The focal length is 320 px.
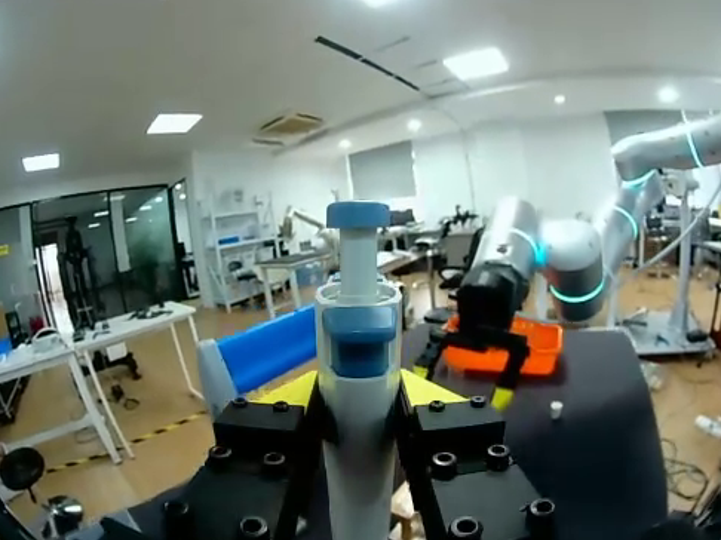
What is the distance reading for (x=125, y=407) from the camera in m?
1.77

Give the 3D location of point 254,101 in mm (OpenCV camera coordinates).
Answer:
(-1205, -1902, 3062)

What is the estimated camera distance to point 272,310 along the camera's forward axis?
3.66 metres

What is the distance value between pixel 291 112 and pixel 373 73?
130.7 cm

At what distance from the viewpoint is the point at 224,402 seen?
298 mm

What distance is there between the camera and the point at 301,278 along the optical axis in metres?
5.50

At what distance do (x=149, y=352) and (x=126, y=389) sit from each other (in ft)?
3.00

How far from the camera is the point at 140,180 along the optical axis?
4.57 metres

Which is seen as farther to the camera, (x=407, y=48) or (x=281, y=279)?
(x=281, y=279)

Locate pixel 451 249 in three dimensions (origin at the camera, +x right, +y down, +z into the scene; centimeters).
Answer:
(121.5, -25.9, 407.1)

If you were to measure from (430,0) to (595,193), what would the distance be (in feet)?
13.79

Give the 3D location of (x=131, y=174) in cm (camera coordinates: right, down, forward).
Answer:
(-416.6, -168.9, 441.4)

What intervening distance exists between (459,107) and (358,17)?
2.60 metres

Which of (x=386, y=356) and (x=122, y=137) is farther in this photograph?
(x=122, y=137)

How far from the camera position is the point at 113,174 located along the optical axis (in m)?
4.11

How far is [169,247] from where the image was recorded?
516.4 centimetres

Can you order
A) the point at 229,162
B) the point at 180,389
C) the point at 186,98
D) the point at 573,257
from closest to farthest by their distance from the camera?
1. the point at 573,257
2. the point at 180,389
3. the point at 186,98
4. the point at 229,162

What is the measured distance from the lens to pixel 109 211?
4130 millimetres

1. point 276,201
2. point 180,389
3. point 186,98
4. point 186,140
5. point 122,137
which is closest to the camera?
point 180,389

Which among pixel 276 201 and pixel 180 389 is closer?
pixel 180 389

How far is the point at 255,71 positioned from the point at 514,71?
2819 mm

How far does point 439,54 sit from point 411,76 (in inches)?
22.60

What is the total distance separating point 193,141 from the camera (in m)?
3.88
